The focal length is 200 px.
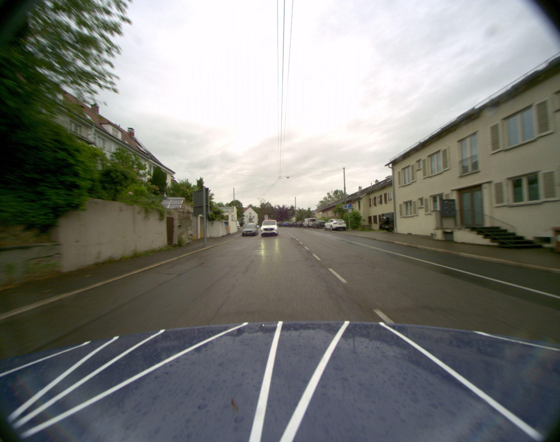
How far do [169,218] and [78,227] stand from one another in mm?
6002

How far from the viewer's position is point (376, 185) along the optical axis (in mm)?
36147

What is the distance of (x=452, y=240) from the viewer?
10.6m

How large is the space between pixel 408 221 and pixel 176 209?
63.7 ft

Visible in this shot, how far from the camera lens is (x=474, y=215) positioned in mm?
10706

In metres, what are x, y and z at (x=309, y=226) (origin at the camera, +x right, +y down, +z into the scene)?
(5.67, 0.57, 39.86)

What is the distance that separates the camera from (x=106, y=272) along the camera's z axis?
23.4ft

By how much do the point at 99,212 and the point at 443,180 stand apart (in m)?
18.5

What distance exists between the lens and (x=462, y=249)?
942 centimetres

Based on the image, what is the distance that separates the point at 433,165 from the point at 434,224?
4.86 m

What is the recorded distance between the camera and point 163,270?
25.3ft

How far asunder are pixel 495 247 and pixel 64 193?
16.5m

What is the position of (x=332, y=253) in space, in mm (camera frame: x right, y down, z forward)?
(2642, 1578, 10125)

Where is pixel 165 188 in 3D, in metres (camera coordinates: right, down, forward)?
(-16.56, -4.91, 28.13)

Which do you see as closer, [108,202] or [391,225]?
[108,202]

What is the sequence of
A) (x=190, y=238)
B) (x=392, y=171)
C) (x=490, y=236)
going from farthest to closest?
(x=392, y=171)
(x=190, y=238)
(x=490, y=236)

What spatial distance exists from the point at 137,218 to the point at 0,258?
512 cm

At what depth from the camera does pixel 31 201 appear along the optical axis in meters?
5.80

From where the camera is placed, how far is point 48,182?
19.3 ft

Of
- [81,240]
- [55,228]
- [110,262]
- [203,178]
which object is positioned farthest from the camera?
[203,178]

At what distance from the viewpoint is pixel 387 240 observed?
13740mm

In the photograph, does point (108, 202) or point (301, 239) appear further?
point (301, 239)
